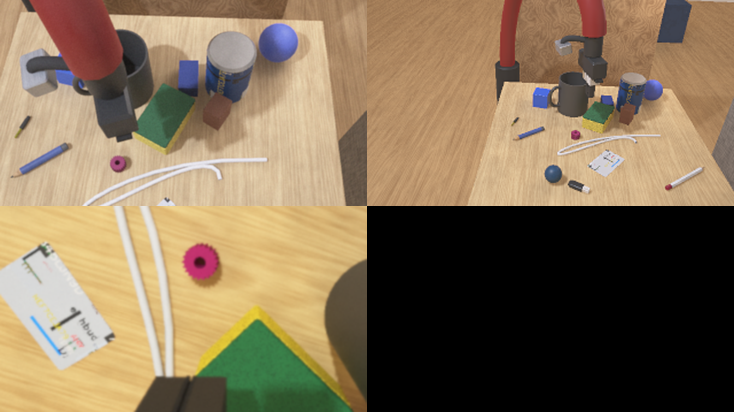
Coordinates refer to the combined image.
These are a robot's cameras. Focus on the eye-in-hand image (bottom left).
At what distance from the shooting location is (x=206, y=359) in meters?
0.233

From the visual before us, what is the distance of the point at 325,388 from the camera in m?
0.204

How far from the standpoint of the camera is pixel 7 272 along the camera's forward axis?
266 millimetres

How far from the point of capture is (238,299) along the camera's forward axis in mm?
237

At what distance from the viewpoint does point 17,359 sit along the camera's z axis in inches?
11.30

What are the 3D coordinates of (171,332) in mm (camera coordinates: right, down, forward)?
(-7, 16, 249)

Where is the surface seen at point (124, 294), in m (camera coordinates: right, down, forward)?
(-0.041, -0.012, 0.254)

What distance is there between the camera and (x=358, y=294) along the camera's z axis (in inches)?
6.91

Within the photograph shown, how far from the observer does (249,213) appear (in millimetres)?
217

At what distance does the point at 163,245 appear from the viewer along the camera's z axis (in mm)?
237
